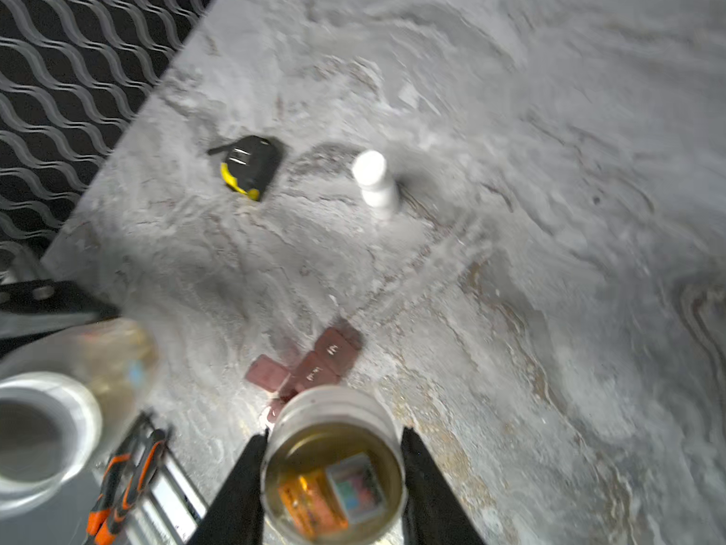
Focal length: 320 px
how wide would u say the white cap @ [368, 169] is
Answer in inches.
In reality, the white cap @ [368, 169] is 1.2 inches wide.
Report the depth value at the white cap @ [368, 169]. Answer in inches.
The depth at the white cap @ [368, 169] is 11.3 inches.
